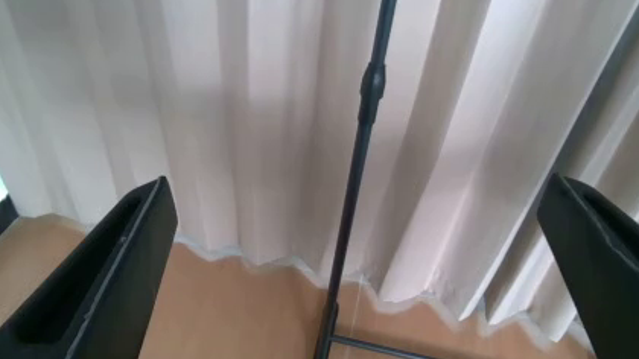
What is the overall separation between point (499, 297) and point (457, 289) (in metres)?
0.111

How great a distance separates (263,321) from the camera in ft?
4.429

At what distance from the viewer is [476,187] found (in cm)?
116.4

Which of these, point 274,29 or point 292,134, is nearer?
point 274,29

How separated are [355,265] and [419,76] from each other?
0.605m

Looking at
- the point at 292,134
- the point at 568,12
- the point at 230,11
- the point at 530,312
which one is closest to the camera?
the point at 568,12

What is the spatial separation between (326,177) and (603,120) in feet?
1.969

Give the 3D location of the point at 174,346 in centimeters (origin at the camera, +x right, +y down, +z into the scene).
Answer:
(-37.7, 43.4, 126.8)

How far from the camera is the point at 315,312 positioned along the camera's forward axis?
1.385 metres

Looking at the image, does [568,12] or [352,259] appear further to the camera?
[352,259]

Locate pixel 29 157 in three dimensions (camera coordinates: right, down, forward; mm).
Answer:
(-805, -60, 1391)

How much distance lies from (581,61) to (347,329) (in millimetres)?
866

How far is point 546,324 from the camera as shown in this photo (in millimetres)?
1331

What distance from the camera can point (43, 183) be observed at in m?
1.453

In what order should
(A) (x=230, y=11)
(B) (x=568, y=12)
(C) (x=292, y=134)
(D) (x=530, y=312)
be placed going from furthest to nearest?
(D) (x=530, y=312), (C) (x=292, y=134), (A) (x=230, y=11), (B) (x=568, y=12)

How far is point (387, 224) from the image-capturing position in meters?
1.275

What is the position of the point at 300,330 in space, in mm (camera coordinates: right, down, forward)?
(-51, 415, 1336)

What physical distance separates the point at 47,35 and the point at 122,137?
28.1 cm

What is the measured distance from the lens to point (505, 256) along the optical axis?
1.223 metres

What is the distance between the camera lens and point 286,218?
4.512 ft

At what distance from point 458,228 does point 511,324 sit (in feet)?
1.288

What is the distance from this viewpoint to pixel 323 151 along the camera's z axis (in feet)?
3.911

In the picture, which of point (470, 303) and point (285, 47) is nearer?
point (285, 47)
